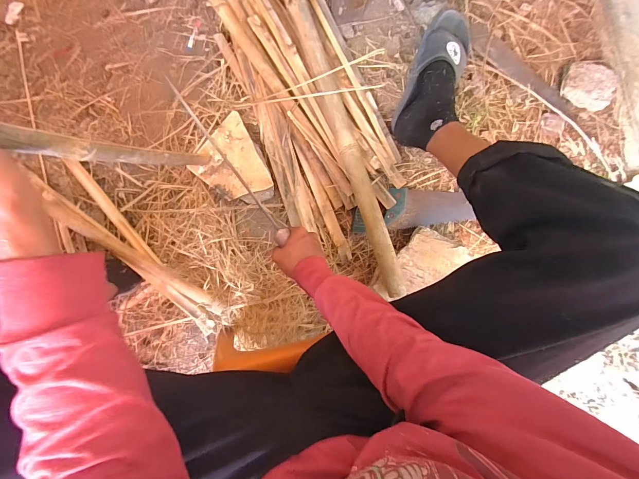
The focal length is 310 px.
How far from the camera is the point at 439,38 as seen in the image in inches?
23.73

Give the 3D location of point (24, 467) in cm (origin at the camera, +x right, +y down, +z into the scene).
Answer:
(-21.3, 16.5, 22.1)

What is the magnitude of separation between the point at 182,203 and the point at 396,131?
478mm

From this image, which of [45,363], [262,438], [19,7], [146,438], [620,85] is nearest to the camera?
[45,363]

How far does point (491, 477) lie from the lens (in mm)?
196

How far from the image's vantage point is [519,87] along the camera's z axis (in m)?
0.682

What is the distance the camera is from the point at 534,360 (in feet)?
1.130

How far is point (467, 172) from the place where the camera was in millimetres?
476

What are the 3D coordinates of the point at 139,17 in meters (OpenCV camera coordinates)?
(-0.379, -0.467, 0.644)

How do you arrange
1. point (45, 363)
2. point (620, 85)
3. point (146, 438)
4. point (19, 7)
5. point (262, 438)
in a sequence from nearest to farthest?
point (45, 363) < point (146, 438) < point (262, 438) < point (19, 7) < point (620, 85)

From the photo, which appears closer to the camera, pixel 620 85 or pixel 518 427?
pixel 518 427

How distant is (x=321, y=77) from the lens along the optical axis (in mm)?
597

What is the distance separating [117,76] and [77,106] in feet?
0.336

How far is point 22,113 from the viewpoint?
635 millimetres

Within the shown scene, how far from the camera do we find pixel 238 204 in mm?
655

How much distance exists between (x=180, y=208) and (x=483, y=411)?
626mm

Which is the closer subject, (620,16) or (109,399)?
(109,399)

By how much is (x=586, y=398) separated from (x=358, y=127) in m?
0.853

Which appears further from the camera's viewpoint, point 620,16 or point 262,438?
point 620,16

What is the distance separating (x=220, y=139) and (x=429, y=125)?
422 millimetres

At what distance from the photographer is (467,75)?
27.09 inches

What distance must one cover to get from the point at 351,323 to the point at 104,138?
0.650m

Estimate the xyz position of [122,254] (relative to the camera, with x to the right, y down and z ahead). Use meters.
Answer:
(-0.397, 0.031, 0.617)
